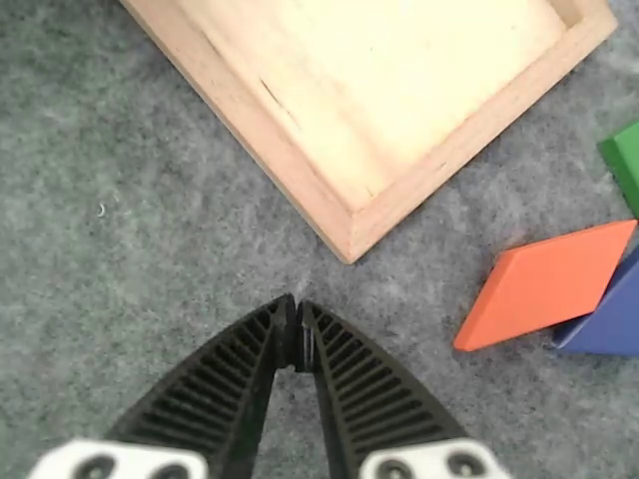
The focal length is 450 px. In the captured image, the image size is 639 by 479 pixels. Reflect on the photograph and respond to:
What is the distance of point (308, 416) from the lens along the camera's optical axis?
136 mm

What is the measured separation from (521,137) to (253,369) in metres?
0.118

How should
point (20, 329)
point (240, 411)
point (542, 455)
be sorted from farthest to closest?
point (542, 455)
point (20, 329)
point (240, 411)

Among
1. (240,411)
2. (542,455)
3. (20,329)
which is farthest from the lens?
(542,455)

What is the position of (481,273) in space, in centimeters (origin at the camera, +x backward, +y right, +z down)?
(-14.7, 5.4, 1.3)

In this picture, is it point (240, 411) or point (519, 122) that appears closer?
point (240, 411)

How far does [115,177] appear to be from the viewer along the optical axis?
13.1cm

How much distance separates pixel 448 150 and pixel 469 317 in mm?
54

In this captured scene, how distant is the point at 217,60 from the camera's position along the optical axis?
0.131m

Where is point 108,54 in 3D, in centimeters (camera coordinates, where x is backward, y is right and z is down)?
(-13.2, -6.0, -5.3)

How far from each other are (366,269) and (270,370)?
0.047 metres

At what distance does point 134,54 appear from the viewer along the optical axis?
0.438 feet

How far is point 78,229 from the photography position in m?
0.129

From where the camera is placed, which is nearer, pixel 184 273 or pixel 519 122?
pixel 184 273

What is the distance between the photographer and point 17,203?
0.127m

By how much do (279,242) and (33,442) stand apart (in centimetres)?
8.7

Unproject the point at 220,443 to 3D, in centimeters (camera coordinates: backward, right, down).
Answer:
(-7.9, -1.6, 3.6)

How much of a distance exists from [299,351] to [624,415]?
119 millimetres

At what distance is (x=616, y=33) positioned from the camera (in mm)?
161

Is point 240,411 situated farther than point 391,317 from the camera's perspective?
No

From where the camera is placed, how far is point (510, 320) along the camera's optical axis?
140 mm

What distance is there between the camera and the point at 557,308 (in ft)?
0.471

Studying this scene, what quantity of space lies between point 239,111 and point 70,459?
9.3 centimetres
